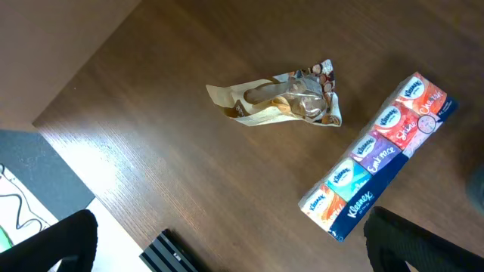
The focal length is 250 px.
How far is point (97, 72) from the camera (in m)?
0.492
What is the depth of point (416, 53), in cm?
41.5
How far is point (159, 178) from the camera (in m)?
0.454
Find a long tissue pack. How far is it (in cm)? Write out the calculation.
Position in the image: (417, 108)
Edge pixels: (318, 224), (435, 87)
Apparent size = √((435 - 318)² + (224 - 87)²) = 180 px
Actual size ≈ 26.1 cm
Distance from the camera = focal length × actual size / apparent size = 250 × 26.1 / 180 = 36.2 cm
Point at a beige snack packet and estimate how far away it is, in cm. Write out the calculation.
Position in the image: (291, 97)
Edge pixels: (226, 115), (334, 92)
Apparent size = √((334 - 226)² + (115 - 92)²) = 110 px
Actual size ≈ 17.5 cm
Distance from the camera = focal length × actual size / apparent size = 250 × 17.5 / 110 = 39.8 cm
